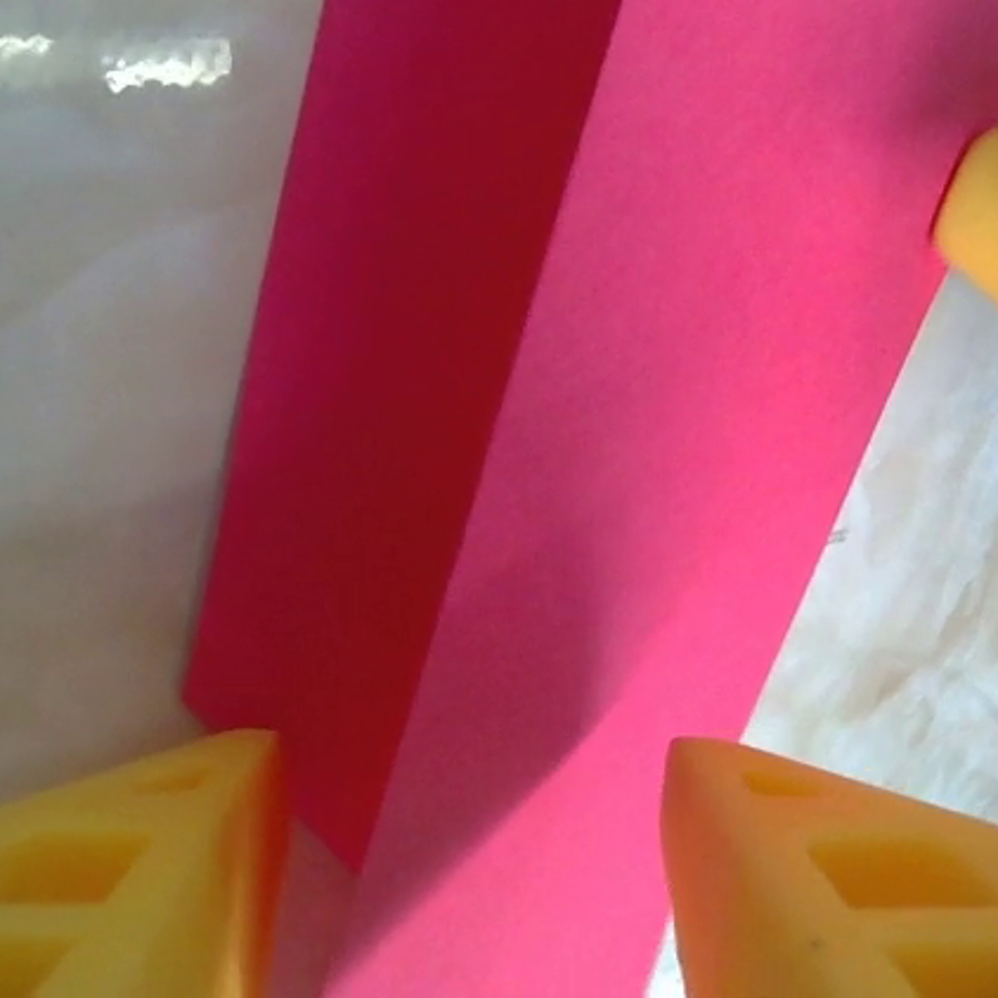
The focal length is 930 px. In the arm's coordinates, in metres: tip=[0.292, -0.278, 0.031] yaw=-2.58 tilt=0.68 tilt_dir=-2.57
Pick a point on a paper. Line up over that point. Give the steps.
Paper: at (828, 22)
Where the gripper would land: (477, 778)
Error right in the picture ≈ 0.033 m
Error up in the picture ≈ 0.069 m
Picture right, in the arm's axes = (cos(yaw), sin(yaw)) = (cos(-2.58), sin(-2.58)) = (-0.846, -0.533)
Picture up, in the arm's axes = (-sin(yaw), cos(yaw)) = (0.533, -0.846)
Move = error right × picture right + error up × picture up = 0.033 × (-0.846, -0.533) + 0.069 × (0.533, -0.846) = (0.009, -0.076) m
New position = tip + move = (0.292, -0.278) + (0.009, -0.076) = (0.301, -0.354) m
Distance to move = √(0.009² + (-0.076)²) = 0.077 m
Lined up already (within 0.02 m)? 0.077 ≥ 0.02, so no
